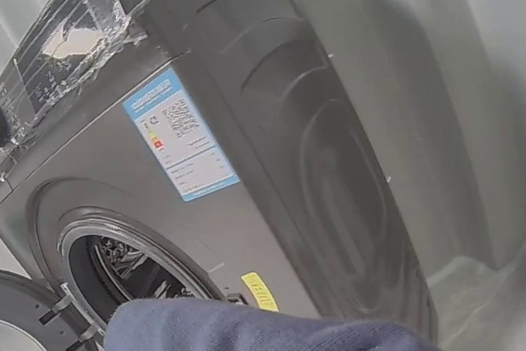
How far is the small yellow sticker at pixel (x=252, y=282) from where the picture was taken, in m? I'd say 0.366 metres.
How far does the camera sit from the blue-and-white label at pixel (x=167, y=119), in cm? 30.8 centimetres.
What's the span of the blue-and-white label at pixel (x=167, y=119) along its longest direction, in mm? My estimate is 109 millimetres.
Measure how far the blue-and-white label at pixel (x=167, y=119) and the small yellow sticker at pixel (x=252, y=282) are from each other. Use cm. They're about 18.0 centimetres apart.
